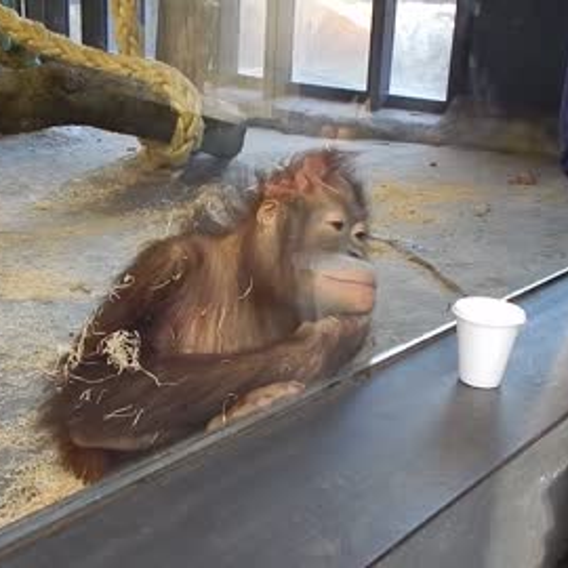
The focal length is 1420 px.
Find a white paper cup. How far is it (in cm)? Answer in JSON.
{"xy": [487, 339], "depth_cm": 147.0}
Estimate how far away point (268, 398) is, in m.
1.385
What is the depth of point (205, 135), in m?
1.315
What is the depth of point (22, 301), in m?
1.504
